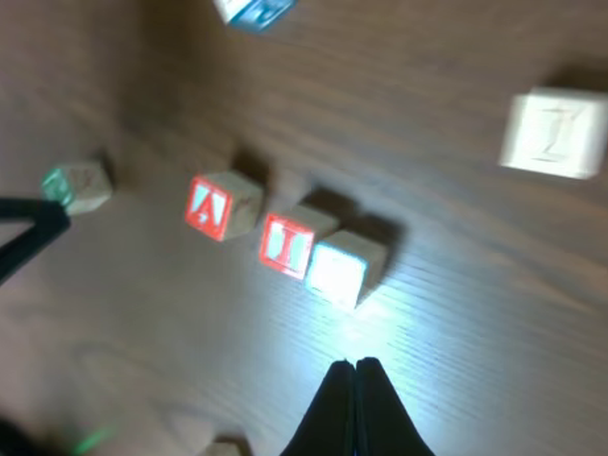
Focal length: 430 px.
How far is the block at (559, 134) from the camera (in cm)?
16.2
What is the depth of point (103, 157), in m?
0.315
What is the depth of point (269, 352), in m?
0.292
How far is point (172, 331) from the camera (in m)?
0.329
